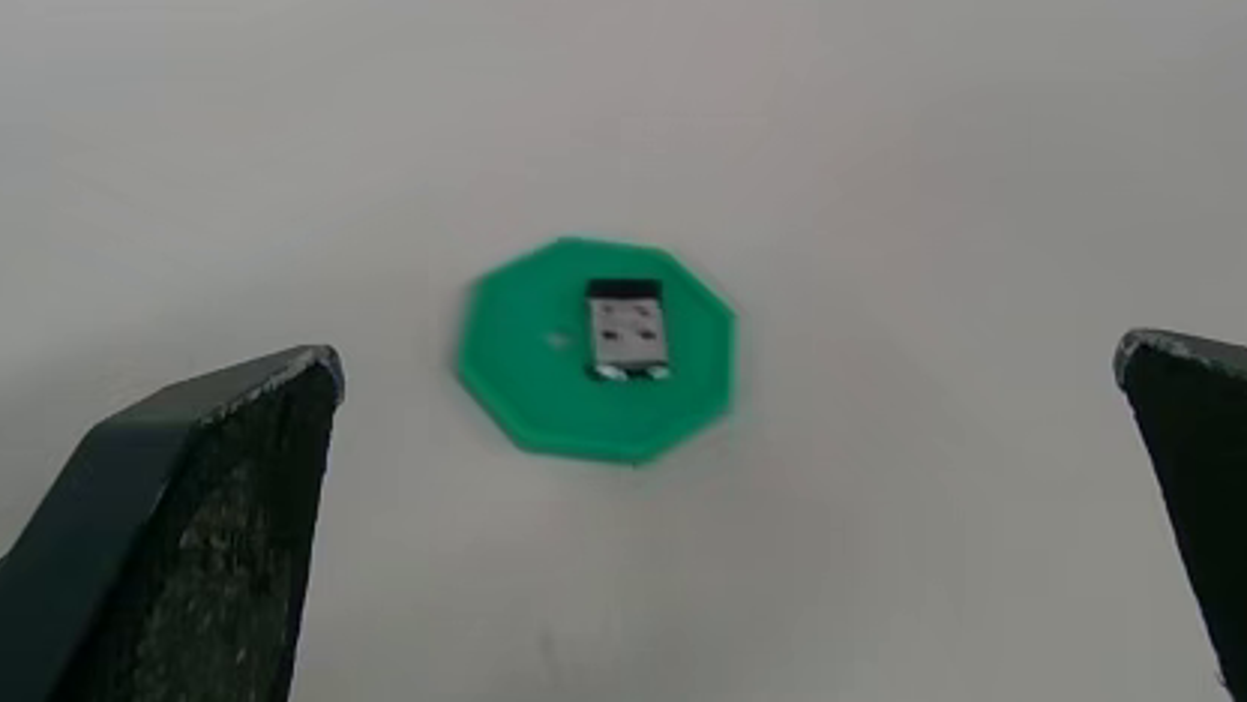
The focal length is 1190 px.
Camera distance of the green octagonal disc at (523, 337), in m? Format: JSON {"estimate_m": 0.203}
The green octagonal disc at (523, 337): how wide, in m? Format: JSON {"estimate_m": 0.046}
